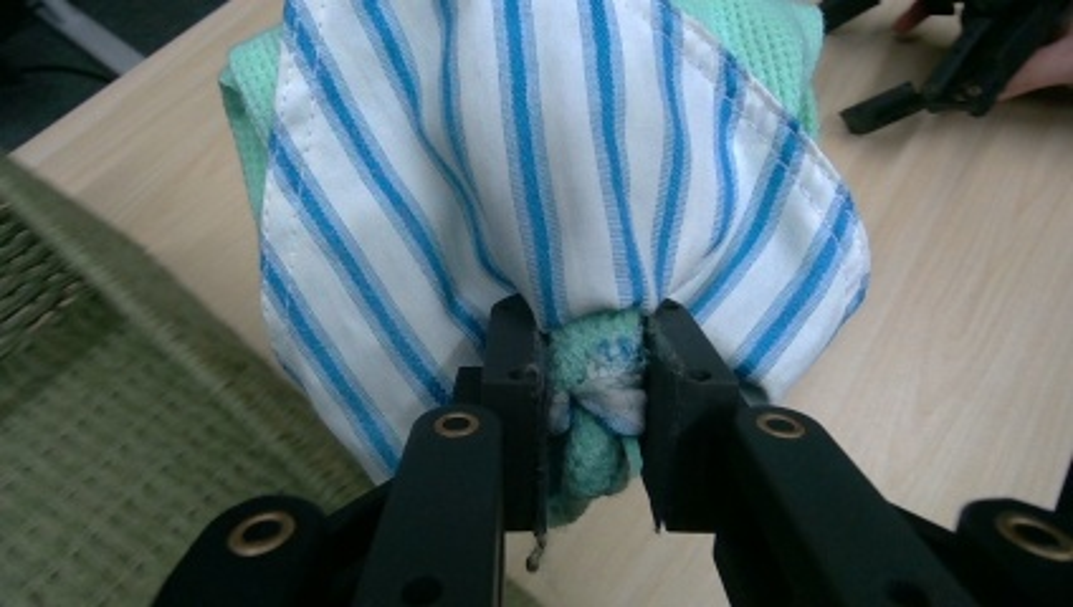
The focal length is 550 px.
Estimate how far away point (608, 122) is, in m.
0.08
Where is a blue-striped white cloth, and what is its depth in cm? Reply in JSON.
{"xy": [535, 147], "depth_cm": 8.5}
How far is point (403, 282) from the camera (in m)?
0.10
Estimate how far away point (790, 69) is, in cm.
10.2
